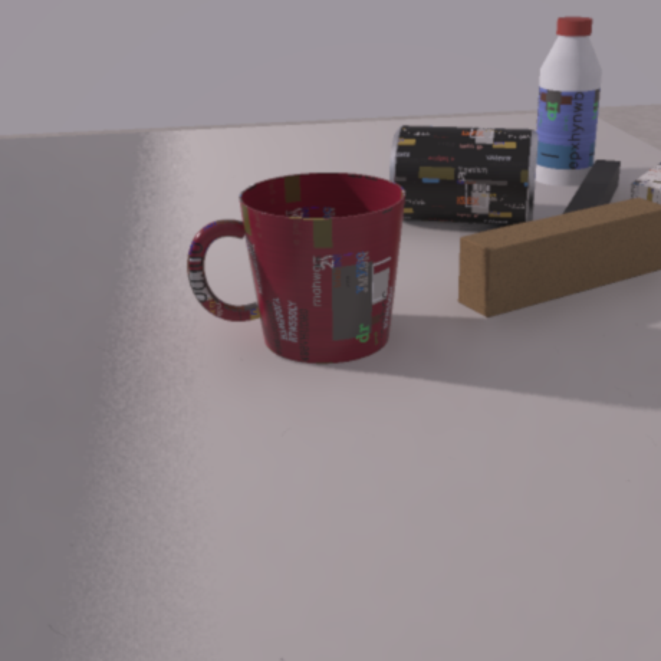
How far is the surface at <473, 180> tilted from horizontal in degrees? 80
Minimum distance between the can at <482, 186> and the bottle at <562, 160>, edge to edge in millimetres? 80
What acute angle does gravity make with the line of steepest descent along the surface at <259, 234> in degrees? 5
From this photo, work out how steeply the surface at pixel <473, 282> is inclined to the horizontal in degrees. 90
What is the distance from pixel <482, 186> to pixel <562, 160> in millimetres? 162
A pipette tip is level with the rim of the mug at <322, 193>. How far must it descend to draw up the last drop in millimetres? 80
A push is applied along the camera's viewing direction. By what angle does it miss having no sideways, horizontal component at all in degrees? 66
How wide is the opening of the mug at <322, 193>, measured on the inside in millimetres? 90
